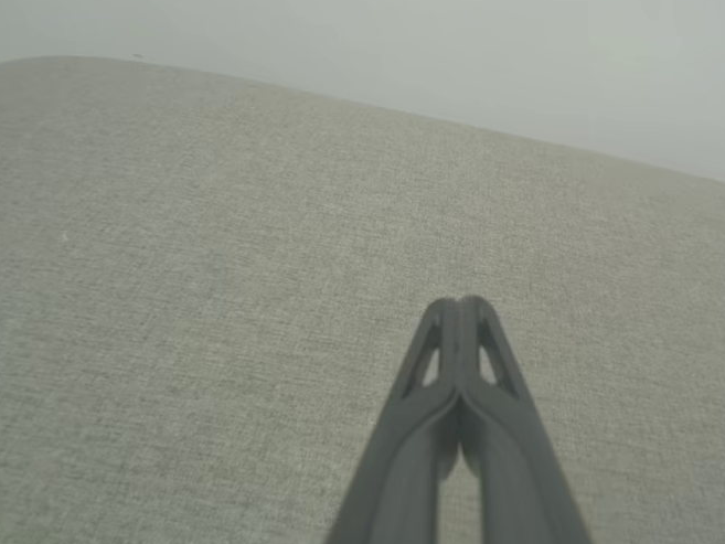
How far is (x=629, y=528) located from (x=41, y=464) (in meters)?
0.203

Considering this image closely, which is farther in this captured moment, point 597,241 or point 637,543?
point 597,241

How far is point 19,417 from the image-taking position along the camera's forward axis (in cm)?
21.1

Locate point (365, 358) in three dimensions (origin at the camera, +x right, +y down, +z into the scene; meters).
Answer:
(0.002, 0.036, 0.234)

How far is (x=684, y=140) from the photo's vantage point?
0.579m

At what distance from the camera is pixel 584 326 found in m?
0.255

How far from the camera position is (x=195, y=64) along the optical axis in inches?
26.53

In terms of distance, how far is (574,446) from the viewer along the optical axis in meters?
0.205

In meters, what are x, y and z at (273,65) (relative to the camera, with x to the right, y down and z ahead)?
(-0.099, -0.237, 0.652)

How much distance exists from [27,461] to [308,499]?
92 mm

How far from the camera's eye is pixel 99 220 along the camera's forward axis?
29.8 centimetres

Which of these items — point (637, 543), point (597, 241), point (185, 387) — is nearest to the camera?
point (637, 543)

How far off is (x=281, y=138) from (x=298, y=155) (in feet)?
0.090

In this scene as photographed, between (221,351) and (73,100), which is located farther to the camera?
(73,100)

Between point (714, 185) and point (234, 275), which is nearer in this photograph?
point (234, 275)

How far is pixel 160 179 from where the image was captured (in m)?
0.331

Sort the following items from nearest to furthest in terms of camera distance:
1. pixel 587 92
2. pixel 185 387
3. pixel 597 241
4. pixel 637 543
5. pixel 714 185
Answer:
pixel 637 543, pixel 185 387, pixel 597 241, pixel 714 185, pixel 587 92

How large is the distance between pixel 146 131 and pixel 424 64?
33.7 cm

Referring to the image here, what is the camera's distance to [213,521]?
18.4 cm

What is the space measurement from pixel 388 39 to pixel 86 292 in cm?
45.5

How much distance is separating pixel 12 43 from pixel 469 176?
62.4 centimetres

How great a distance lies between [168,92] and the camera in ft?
1.446

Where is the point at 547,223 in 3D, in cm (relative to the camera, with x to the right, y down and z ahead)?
(11.5, -3.1, 32.5)
